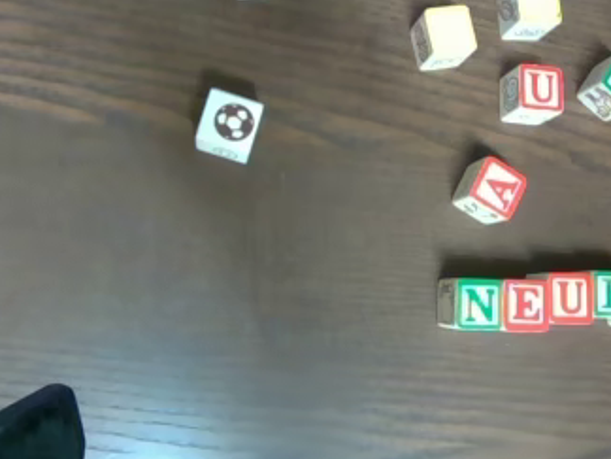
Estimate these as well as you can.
### Keeping the patterned cube at (534, 82) visible while masking the yellow-faced cube at (442, 33), from which side of the image should a card slide in: left or right?
left

### If I tell you to grab whichever is farther left in the image, which do you take, the patterned cube at (534, 82) or the yellow-faced cube at (442, 33)?
the yellow-faced cube

